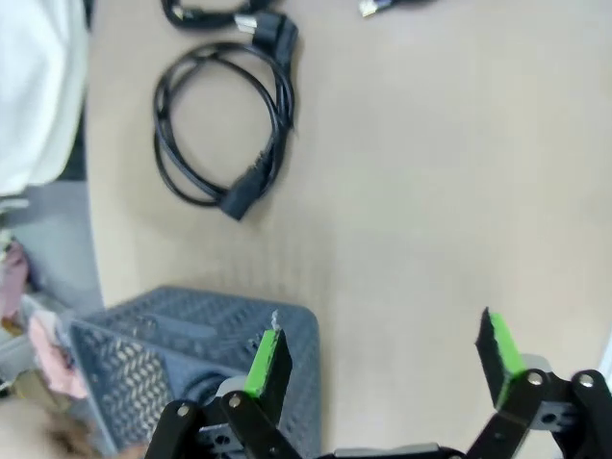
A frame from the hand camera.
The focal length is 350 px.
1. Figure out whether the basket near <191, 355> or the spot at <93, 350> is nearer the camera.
the basket near <191, 355>
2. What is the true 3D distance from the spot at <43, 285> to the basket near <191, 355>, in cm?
260.8 centimeters
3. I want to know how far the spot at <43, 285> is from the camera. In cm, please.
203.3 centimeters
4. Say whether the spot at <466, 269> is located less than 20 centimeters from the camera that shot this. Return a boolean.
false
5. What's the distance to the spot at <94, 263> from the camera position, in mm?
1738 millimeters
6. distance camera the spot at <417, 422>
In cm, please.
30.9 centimeters
